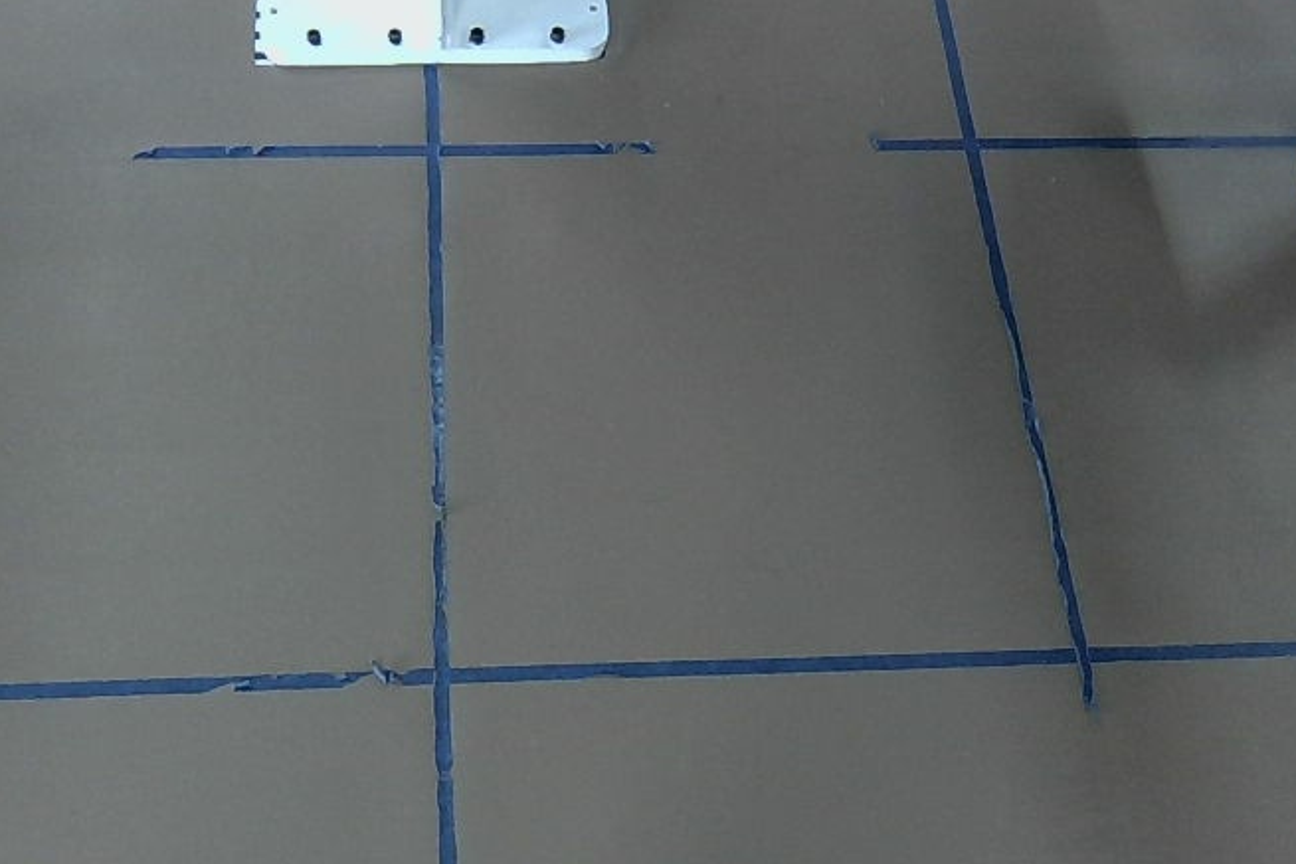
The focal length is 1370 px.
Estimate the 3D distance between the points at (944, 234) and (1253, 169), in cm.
25.0
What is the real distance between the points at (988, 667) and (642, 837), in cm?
24.5
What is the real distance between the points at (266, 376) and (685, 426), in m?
0.28
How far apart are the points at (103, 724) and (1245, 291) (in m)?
0.83
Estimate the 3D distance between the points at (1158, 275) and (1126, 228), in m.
0.05
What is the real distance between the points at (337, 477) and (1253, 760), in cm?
59.8
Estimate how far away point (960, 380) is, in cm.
93.9
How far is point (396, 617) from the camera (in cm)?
84.9
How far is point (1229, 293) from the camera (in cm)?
97.5
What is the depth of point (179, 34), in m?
1.03
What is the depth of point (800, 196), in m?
1.00
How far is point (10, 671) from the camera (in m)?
0.82
